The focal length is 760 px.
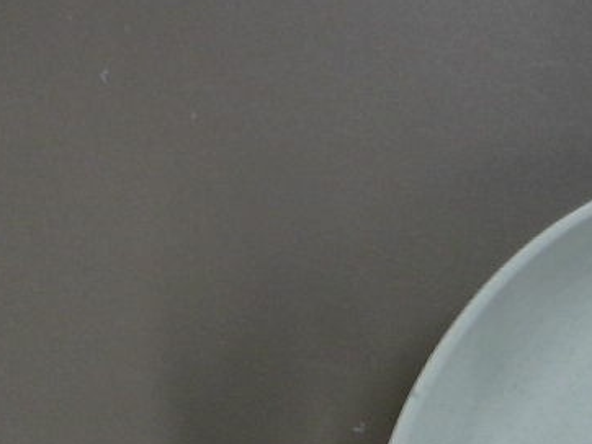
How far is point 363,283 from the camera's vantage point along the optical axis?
0.19 meters

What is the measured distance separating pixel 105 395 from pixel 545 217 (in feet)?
0.40

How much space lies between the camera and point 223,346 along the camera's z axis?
182 millimetres

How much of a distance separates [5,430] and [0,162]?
0.208ft

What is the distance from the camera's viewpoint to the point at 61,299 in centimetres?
17.8

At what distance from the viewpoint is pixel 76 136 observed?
0.608ft

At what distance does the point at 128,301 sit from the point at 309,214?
50mm

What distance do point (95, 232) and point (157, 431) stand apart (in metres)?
0.05

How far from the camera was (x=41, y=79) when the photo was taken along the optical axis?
7.33 inches

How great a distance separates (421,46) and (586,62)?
0.05 meters

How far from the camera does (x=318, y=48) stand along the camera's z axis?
0.656 ft

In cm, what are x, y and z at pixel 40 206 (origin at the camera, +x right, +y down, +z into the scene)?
(-6.1, -0.4, 18.1)

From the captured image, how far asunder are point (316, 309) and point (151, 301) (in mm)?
41

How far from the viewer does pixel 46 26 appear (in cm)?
18.9

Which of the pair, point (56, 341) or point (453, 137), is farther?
point (453, 137)

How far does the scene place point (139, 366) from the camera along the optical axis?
178 millimetres

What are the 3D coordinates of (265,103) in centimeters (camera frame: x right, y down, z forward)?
(-0.8, -3.0, 19.5)

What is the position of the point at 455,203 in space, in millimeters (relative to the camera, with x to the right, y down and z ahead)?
(41, -5, 199)

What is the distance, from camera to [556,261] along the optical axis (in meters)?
0.18

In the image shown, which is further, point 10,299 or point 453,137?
point 453,137

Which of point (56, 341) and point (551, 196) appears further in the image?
point (551, 196)
